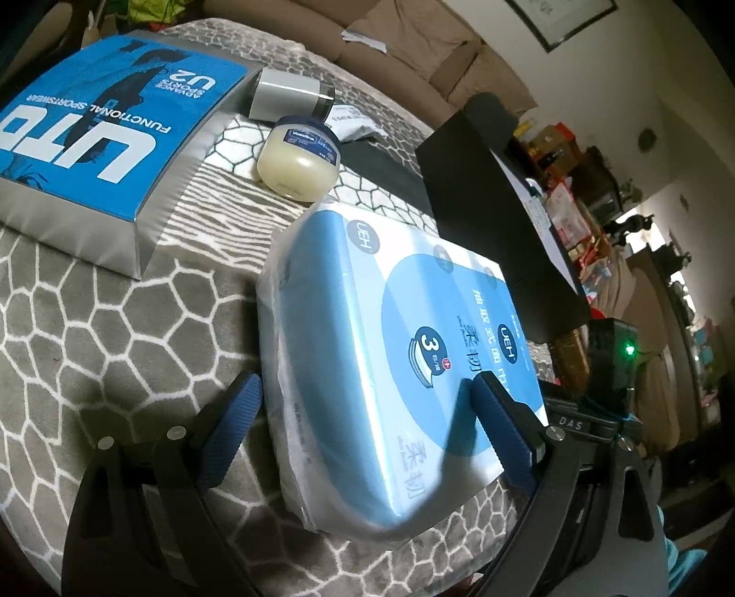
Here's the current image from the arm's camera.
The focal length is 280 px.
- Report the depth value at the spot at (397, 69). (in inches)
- roughly 35.4 in
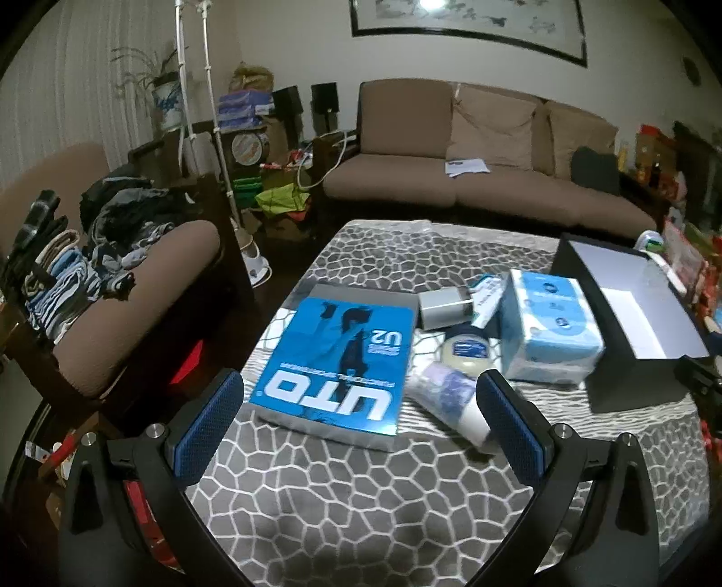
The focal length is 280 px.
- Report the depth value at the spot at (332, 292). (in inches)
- roughly 17.0 in
